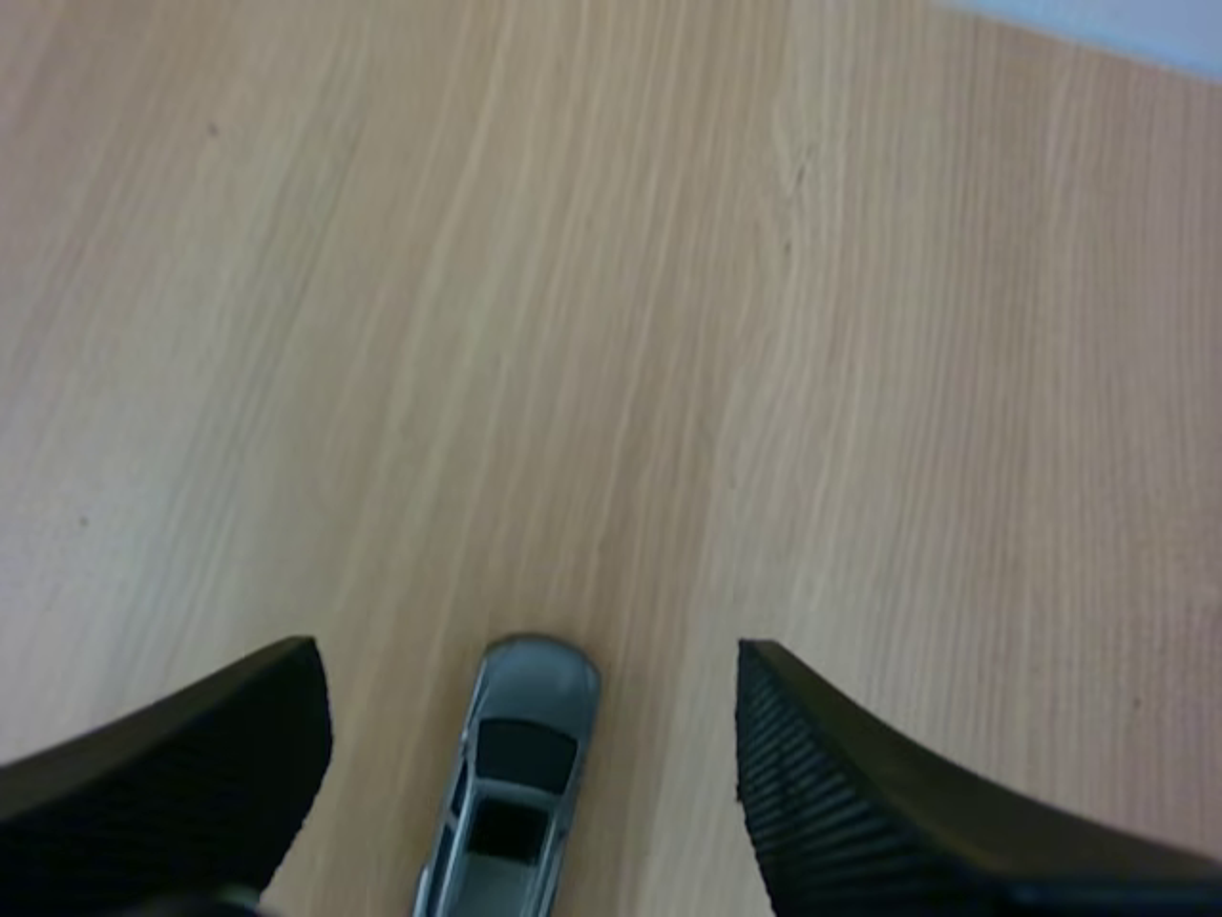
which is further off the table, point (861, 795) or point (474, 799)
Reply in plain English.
It's point (861, 795).
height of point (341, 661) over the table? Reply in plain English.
Its height is 0.0in.
